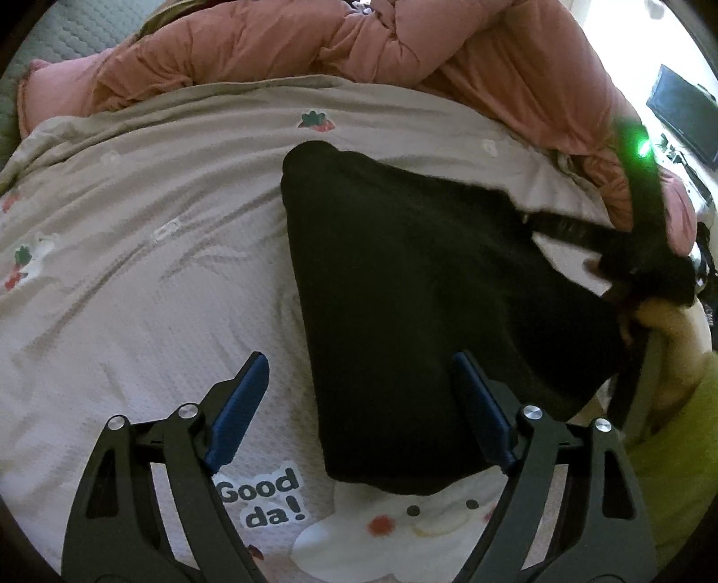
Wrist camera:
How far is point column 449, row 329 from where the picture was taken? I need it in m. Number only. 0.123
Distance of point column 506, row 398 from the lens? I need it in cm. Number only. 7.7
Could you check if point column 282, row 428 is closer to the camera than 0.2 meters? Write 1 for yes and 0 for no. 1
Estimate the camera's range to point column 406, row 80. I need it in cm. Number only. 38.2
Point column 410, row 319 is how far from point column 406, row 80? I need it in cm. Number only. 46.3
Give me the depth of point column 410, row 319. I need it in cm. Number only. 12.1
